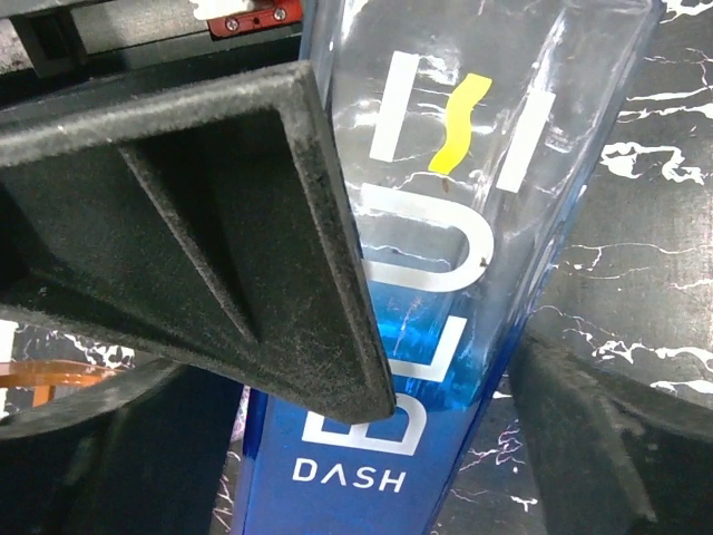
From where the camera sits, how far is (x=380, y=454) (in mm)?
120

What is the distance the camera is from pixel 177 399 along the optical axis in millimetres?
101

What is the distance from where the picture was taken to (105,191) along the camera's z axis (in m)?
0.078

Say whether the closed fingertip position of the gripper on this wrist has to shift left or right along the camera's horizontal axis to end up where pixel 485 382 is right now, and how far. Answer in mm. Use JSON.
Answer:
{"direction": "right", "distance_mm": 25}

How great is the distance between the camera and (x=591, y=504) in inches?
3.40

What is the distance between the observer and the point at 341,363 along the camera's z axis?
9.7cm

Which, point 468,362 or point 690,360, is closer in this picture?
point 468,362

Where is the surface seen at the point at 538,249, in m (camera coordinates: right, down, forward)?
(0.037, -0.004, 0.095)

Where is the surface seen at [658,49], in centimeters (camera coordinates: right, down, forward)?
(19.1, -13.8, 29.2)

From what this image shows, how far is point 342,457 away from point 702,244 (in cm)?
26.2

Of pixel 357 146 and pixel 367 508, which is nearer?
pixel 357 146

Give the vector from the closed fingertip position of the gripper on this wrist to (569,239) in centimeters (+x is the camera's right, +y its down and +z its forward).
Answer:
(13.2, -3.8, 15.5)

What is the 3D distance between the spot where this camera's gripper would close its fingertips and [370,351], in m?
0.055

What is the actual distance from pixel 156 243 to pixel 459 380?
7.1 centimetres

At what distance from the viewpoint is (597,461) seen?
0.084 metres

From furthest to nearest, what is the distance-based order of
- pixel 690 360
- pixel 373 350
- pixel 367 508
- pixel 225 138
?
pixel 690 360, pixel 367 508, pixel 373 350, pixel 225 138

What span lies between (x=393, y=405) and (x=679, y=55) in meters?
0.311

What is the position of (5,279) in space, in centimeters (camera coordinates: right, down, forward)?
(-5.7, 0.2, 8.1)

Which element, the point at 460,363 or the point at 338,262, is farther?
the point at 460,363

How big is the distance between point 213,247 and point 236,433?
33.0 cm

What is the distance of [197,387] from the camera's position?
0.112 metres

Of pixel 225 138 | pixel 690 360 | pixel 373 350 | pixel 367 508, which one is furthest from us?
pixel 690 360

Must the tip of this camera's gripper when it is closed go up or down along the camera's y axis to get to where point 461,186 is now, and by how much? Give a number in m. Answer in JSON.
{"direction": "up", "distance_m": 0.034}

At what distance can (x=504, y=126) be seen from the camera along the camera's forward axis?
0.085 m

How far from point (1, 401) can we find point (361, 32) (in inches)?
25.81

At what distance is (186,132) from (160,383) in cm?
5.0

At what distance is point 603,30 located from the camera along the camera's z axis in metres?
0.080
